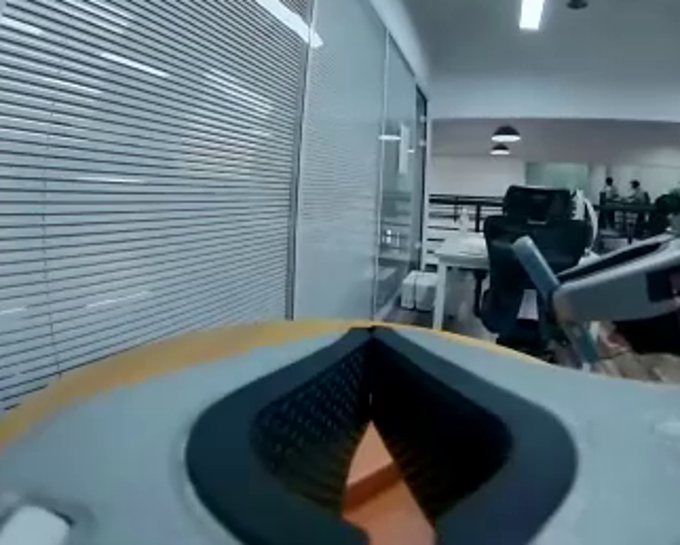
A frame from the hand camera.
Which is the closer of the two, the spot at pixel <402, 72> or the spot at pixel <298, 51>? Answer: The spot at pixel <298, 51> is closest.
By how much does the camera's distance to the spot at pixel <522, 11> exceed its distance to the spot at pixel <336, 20> (metres)? Answer: It's 0.67 m deeper.
Which of these two is further from the camera: the spot at pixel <404, 237>, the spot at pixel <514, 294>? Answer: The spot at pixel <404, 237> is further away.
What's the camera depth reading for the spot at pixel <235, 277> (metres)? Answer: I'd estimate 1.13 m.
I need the actual distance from the spot at pixel <336, 20> to the spot at pixel <402, 72>, not the on-screen one. I need it in metres. Answer: I'd say 1.44 m.
